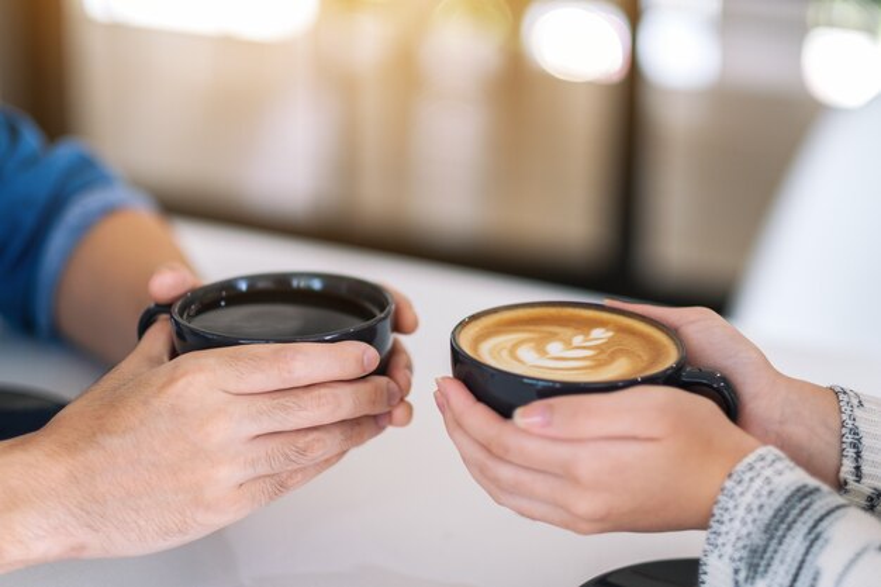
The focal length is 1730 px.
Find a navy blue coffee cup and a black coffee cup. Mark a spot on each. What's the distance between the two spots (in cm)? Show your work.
Navy blue coffee cup: at (538, 389), depth ≈ 67.2 cm
Black coffee cup: at (572, 355), depth ≈ 72.6 cm
Difference in the image plane ≈ 2.0 cm
Depth difference = 72.6 - 67.2 = 5.4 cm
Straight-line distance = √(difference in the image plane² + depth difference²) = √(2.0² + 5.4²) = 5.8 cm
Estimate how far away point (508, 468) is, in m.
0.69
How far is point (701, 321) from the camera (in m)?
0.78
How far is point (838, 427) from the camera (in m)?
0.76
